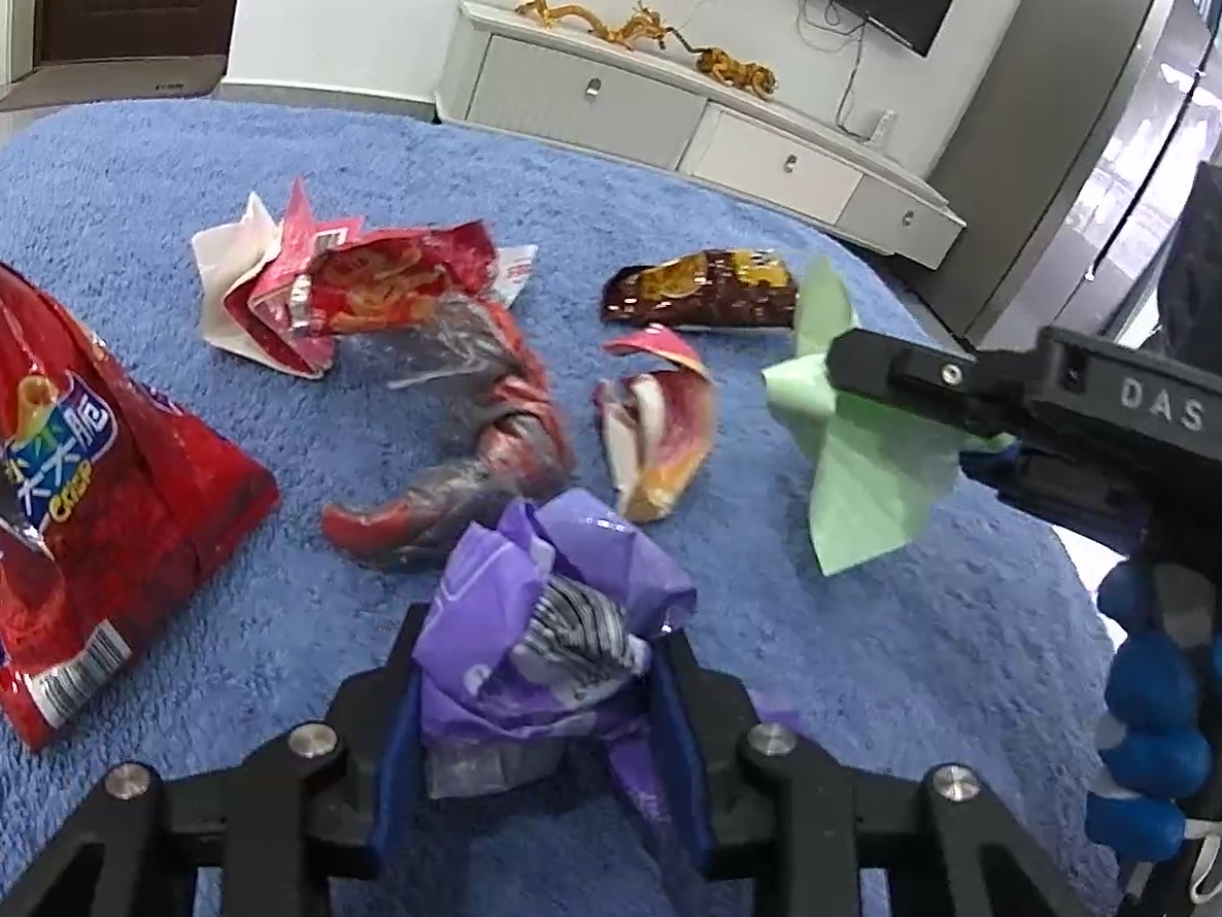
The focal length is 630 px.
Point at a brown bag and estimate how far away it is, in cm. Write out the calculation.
Pixel: (708, 292)
Edge pixels: (699, 251), (699, 328)
Span in the image = 328 - 251 = 77 px
Actual span ≈ 3.2 cm
Depth = focal length * actual span / span in the image = 630 * 3.2 / 77 = 26.2 cm
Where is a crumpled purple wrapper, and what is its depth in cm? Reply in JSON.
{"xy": [553, 575], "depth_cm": 9.6}
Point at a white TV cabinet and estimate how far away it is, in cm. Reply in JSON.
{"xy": [656, 101], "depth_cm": 140.4}
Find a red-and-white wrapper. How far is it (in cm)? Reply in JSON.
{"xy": [347, 286], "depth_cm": 16.1}
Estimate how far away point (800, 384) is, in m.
0.18
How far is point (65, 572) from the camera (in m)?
0.09
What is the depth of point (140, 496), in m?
0.10
